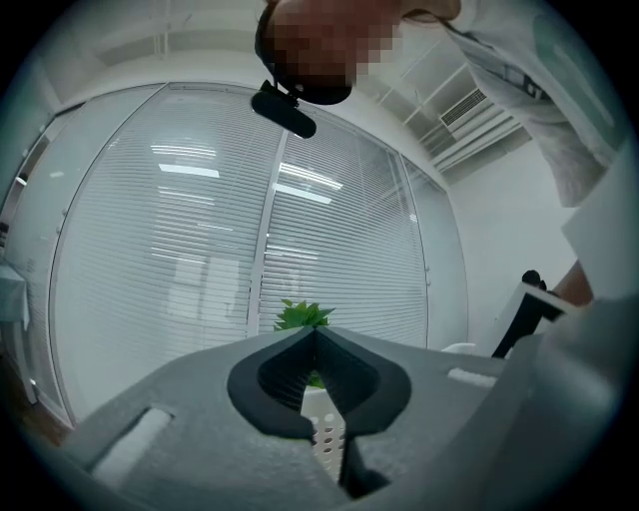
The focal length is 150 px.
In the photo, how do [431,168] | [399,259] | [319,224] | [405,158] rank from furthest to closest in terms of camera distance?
[431,168]
[405,158]
[399,259]
[319,224]

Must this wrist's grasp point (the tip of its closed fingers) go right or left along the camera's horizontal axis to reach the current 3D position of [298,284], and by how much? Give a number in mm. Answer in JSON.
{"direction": "left", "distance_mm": 92}

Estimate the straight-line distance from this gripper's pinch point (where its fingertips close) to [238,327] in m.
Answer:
0.499

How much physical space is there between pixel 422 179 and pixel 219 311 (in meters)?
2.069

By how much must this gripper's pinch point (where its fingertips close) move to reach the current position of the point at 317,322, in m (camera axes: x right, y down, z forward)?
(-0.014, 0.144, 0.304)

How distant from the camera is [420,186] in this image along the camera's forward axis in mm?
1305

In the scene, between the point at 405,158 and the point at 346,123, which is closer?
the point at 346,123

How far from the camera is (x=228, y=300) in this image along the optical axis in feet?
1.536

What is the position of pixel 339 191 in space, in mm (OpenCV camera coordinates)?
(117, -358, 803)

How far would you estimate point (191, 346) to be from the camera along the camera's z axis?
0.375 meters

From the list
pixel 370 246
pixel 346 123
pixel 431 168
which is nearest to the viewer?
pixel 370 246

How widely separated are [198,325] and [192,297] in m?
0.098

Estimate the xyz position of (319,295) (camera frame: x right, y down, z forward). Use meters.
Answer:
(0.004, 0.172, 0.617)

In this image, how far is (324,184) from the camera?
76.9 cm

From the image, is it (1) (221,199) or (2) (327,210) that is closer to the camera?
(1) (221,199)

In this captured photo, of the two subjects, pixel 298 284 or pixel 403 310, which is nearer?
pixel 298 284

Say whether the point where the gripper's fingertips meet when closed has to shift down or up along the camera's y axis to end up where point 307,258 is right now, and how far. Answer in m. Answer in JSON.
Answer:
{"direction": "up", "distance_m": 0.036}

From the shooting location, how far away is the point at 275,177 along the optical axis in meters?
0.642

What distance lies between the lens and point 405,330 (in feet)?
2.570

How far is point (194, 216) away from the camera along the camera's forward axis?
473 mm

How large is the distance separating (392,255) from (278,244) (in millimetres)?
671

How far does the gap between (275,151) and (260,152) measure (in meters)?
0.080

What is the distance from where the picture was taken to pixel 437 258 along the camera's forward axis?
1111 millimetres

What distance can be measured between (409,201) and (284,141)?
3.454ft

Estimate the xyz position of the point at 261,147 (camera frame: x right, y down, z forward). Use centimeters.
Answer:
(-30.2, -56.2, 65.9)

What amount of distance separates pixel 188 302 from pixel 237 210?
0.392 metres

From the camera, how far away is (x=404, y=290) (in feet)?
2.761
